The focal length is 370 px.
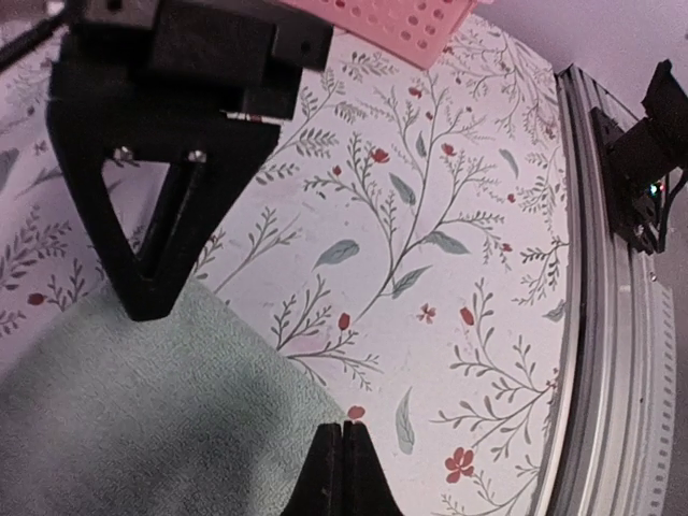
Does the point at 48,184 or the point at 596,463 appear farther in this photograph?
the point at 596,463

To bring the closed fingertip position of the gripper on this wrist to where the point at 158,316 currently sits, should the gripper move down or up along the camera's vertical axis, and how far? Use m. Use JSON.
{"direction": "up", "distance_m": 0.028}

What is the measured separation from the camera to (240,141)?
0.099 meters

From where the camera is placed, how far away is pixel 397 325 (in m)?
0.177

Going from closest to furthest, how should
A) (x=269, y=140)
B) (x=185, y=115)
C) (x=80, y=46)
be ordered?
(x=80, y=46), (x=185, y=115), (x=269, y=140)

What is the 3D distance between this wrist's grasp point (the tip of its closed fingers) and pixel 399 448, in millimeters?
74

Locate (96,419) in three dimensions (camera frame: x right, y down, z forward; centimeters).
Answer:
(-9.6, 6.6, 11.2)

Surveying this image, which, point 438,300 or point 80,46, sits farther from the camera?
point 438,300

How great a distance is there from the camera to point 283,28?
0.073 metres

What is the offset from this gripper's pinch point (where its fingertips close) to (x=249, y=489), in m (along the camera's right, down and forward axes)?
(-0.036, 0.040, 0.026)

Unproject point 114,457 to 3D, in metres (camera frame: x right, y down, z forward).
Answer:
(-0.087, 0.079, 0.108)

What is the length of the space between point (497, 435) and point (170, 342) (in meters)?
0.167

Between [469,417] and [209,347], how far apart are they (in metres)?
0.130

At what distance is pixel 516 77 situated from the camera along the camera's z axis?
0.329 meters

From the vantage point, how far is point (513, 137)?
0.276 m

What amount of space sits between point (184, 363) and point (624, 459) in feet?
0.954

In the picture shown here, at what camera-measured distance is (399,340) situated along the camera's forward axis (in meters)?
0.174

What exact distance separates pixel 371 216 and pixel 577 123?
0.328 metres

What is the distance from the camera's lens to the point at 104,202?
0.085 m

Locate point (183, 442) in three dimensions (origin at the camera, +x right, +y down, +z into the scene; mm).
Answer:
(-61, 73, 120)

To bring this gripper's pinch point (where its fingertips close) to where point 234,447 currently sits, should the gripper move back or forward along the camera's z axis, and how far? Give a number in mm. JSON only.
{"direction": "forward", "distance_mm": 31}

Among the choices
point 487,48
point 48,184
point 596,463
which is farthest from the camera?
point 487,48

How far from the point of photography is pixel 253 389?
0.450 feet

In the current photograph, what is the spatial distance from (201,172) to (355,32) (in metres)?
0.239

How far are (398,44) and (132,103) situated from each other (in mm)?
252

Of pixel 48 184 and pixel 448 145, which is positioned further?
pixel 448 145

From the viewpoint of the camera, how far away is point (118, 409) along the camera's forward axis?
0.117 meters
